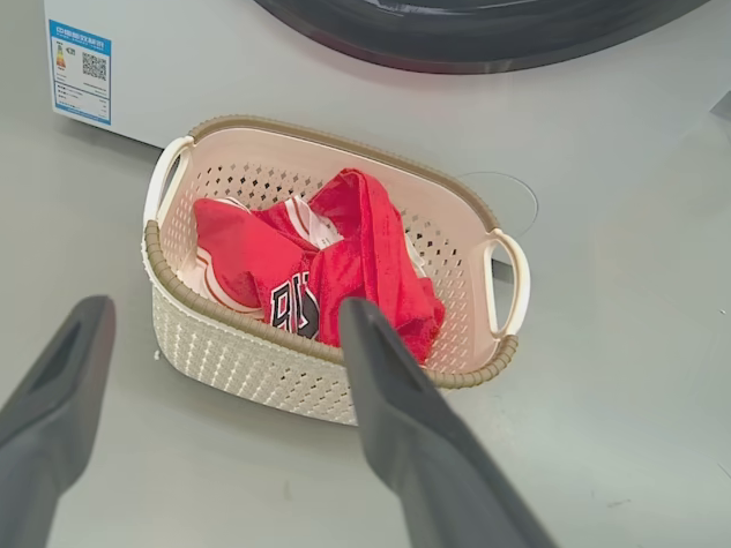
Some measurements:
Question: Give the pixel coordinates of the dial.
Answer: can't see any dial

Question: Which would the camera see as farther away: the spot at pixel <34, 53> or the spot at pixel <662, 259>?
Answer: spot at pixel <662, 259>

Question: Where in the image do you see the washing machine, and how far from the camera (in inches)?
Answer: <191, 24>, 19.4 in

